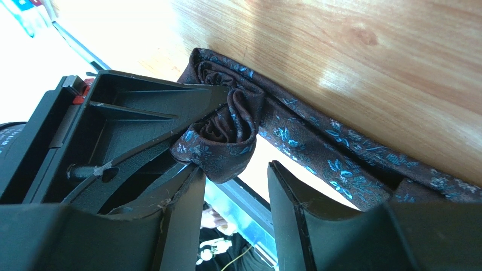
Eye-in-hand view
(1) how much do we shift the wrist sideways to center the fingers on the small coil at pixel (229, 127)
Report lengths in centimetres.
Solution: left by 0.4 cm
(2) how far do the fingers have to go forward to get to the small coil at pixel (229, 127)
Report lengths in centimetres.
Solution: 0.7 cm
